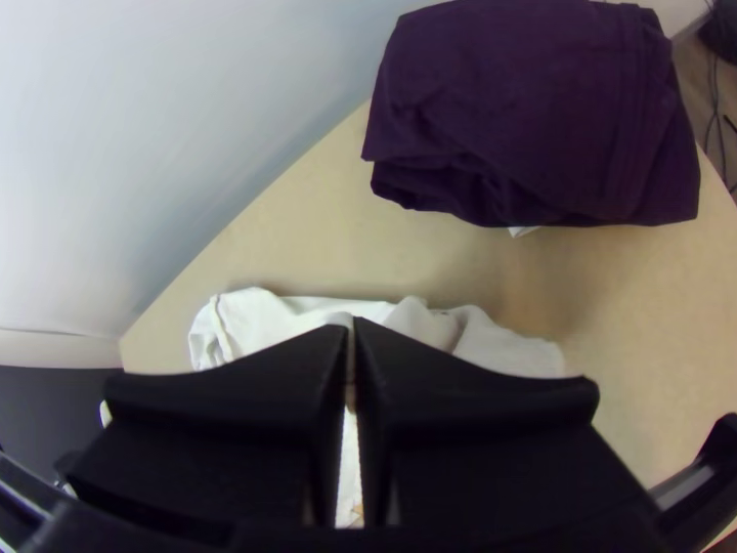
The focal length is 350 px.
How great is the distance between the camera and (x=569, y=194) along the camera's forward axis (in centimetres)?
23.7

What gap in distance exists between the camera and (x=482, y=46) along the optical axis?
21.9cm

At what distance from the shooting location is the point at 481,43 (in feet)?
0.72

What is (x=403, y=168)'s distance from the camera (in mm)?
312

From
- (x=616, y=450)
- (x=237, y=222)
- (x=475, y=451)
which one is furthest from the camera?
(x=237, y=222)

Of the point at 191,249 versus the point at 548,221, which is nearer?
the point at 548,221

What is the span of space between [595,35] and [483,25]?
0.09 m

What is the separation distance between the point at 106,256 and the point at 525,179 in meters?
0.85

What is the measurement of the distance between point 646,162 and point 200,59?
20.75 inches

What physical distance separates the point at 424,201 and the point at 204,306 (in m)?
0.43

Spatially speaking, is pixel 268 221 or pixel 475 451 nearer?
pixel 475 451

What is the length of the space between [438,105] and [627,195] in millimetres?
171

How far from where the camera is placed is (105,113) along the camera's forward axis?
1.201 feet

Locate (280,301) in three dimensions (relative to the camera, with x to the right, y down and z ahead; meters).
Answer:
(-0.118, 0.035, 0.469)

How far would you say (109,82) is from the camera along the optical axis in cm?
32.7

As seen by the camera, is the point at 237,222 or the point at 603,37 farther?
the point at 237,222

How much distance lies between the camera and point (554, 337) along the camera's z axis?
0.31 m

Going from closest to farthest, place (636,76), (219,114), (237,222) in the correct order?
1. (636,76)
2. (219,114)
3. (237,222)

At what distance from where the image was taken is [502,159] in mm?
249

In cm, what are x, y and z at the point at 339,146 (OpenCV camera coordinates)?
(-3.9, -17.4, 45.1)

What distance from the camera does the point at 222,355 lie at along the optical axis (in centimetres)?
53.8

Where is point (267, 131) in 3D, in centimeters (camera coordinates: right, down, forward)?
(-17.7, -25.2, 56.3)

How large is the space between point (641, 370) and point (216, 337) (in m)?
0.58
